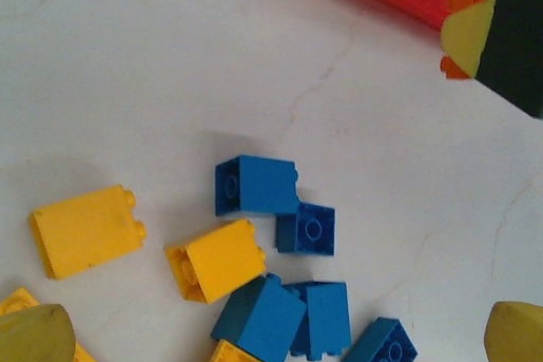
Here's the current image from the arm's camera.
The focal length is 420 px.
1. If the yellow brick at pixel (84, 231) gets towed away from the middle of the image, which side goes first, right or left?
left
2. If the yellow brick at pixel (84, 231) rolls and bumps the blue brick at pixel (251, 184), does the blue brick at pixel (251, 184) get pushed right or left as the camera sees it?
right
3. If the blue brick at pixel (251, 184) is struck on the side facing toward the blue lego at pixel (382, 355), which way does it get knocked from the camera's view, left or right?
left
4. Would the lens need a shorter focus distance for the blue lego at pixel (382, 355) than for the yellow brick at pixel (84, 231)?
no
5. To set a cup down as far from the blue lego at pixel (382, 355) as possible, which side of the image should it go on, right or left?
left
